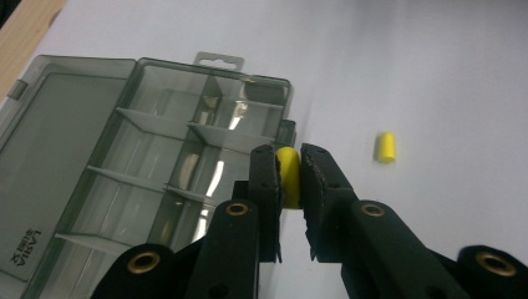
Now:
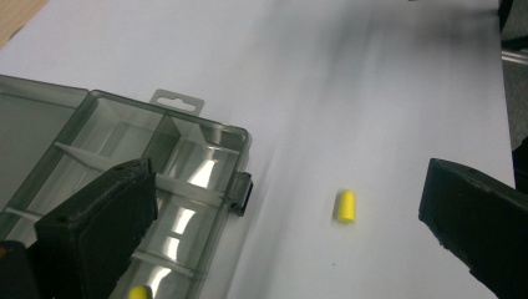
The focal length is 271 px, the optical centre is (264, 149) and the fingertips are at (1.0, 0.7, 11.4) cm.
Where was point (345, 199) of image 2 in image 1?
[385, 139]
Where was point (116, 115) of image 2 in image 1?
[160, 82]
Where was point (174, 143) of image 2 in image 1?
[218, 104]
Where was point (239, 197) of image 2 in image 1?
[288, 142]
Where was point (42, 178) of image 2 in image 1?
[110, 140]
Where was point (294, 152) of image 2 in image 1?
[331, 102]
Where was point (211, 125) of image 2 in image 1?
[253, 79]
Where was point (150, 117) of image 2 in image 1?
[192, 81]
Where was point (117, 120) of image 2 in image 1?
[162, 87]
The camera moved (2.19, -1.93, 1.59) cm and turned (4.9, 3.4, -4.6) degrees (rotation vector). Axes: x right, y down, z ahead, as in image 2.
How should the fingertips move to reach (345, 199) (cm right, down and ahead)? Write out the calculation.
In image 1: (385, 139)
Lens distortion: small
Corrected for the turn = (385, 139) rotated by (-4.9, -3.4, 4.6) degrees = (366, 171)
Shift in y = 171 - 199 = -28 px
Pixels from centre = 171 - 149 = 22 px
Depth = (focal length * move down - pixels from centre * move ahead) / shift = (271 * (-1.93) - 22 * 1.59) / (-28) = (-523.03 - 34.98) / (-28) = -558.01 / (-28) = 19.9 cm
Right of the camera = (x - centre x) * depth / focal length = (345 - 264) * 19.9 / 271 = 5.9 cm
Down from the camera = (y - centre y) * depth / focal length = (199 - 149) * 19.9 / 271 = 3.7 cm
Offset = (right, down, depth) - fingertips = (5.9, 3.7, 19.9) - (1.0, 0.7, 11.4) = (4.9, 3.0, 8.5) cm
Between the fingers? no
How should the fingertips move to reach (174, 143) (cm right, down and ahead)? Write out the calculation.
In image 1: (218, 104)
Lens distortion: small
Corrected for the turn = (218, 104) rotated by (-4.9, -3.4, 4.6) degrees = (205, 123)
Shift in x = 205 - 174 = 31 px
Pixels from centre = 205 - 264 = -59 px
Depth = (focal length * move right - pixels from centre * move ahead) / shift = (271 * 2.19 - (-59) * 1.59) / 31 = (593.49 - (-93.81)) / 31 = 687.3 / 31 = 22.2 cm
Right of the camera = (x - centre x) * depth / focal length = (174 - 264) * 22.2 / 271 = -7.4 cm
Down from the camera = (y - centre y) * depth / focal length = (143 - 149) * 22.2 / 271 = -0.5 cm
Offset = (right, down, depth) - fingertips = (-7.4, -0.5, 22.2) - (1.0, 0.7, 11.4) = (-8.4, -1.2, 10.8) cm
Between the fingers? no
